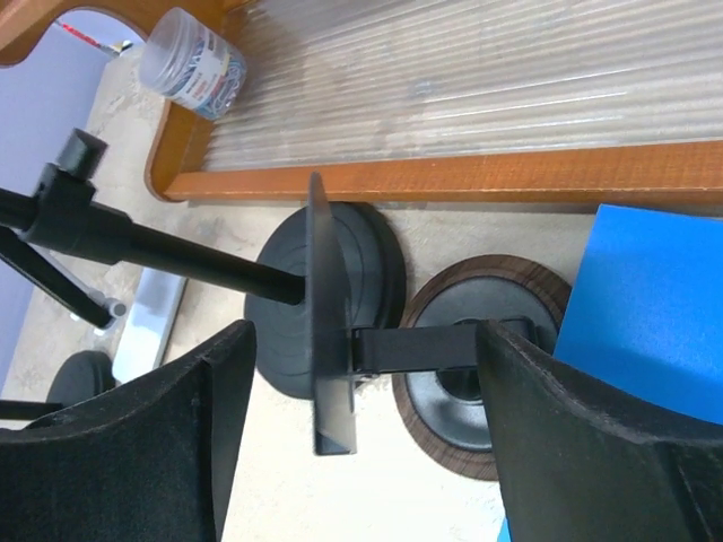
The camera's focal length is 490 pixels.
[INFO] the spot at 332,108 range from camera: 31.9 centimetres
[INFO] the spot at 11,491 depth value: 5.2 centimetres
[INFO] distance camera to the spot at 609,122: 20.0 centimetres
[INFO] est. distance the spot at 217,225 to the spot at 332,108: 12.8 centimetres
[INFO] Euclidean the spot at 609,122–the spot at 693,224: 6.5 centimetres
[INFO] distance from camera to the spot at 217,225: 37.6 centimetres
[INFO] closer: the spot at 693,224 or the spot at 434,207: The spot at 693,224
[INFO] distance the spot at 655,223 to the spot at 11,491: 18.0 centimetres
